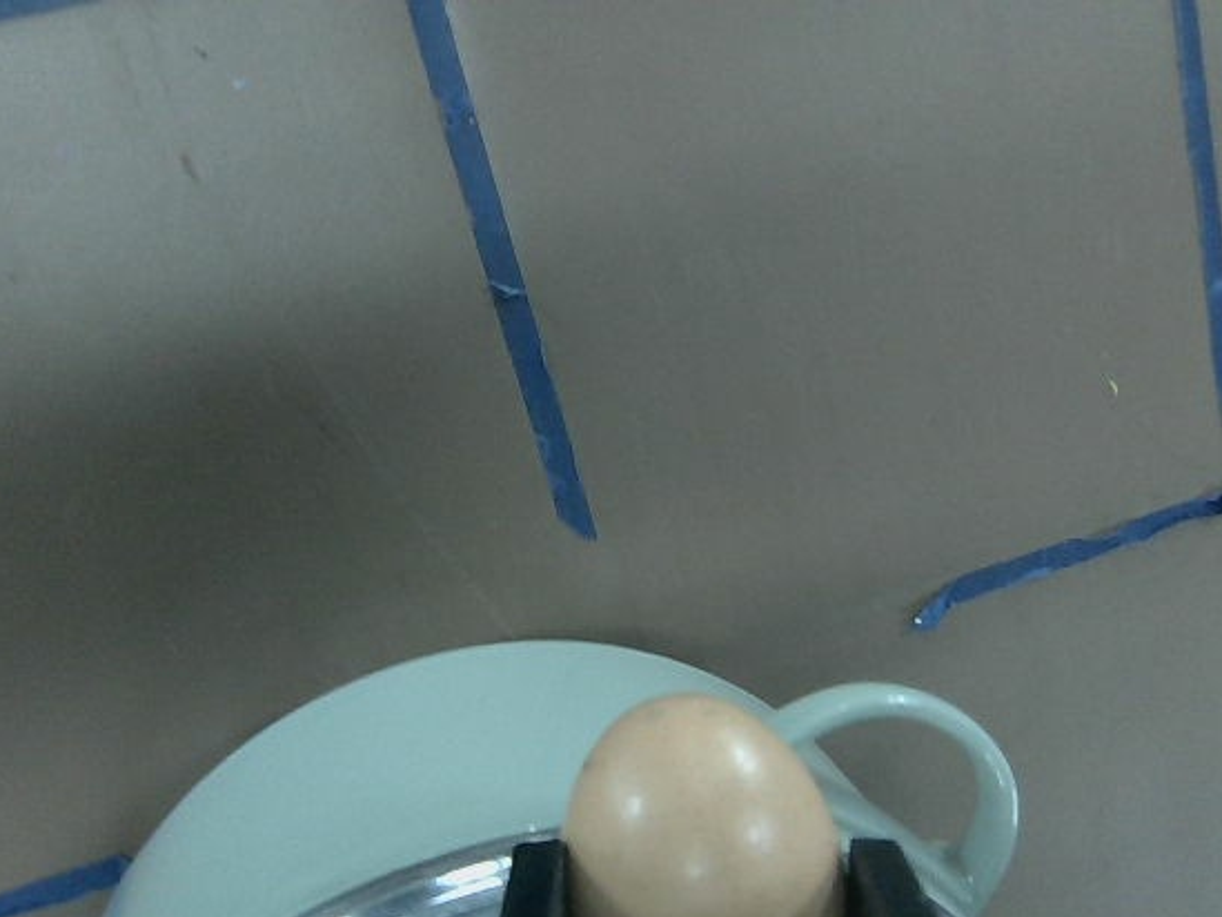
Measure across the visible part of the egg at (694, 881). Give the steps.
Actual size ≈ 3.9 cm
Endpoints: (570, 881), (842, 881)
Apparent size = 842 − 570 = 272 px
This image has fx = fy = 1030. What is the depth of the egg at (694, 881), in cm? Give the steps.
Depth = focal length × actual size ÷ apparent size = 1030 × 3.9 ÷ 272 = 14.8 cm
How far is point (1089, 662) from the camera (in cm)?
37.5
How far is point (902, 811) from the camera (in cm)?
36.9
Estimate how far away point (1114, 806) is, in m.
0.39
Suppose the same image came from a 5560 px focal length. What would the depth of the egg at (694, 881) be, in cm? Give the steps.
Depth = focal length × actual size ÷ apparent size = 5560 × 3.9 ÷ 272 = 79.7 cm
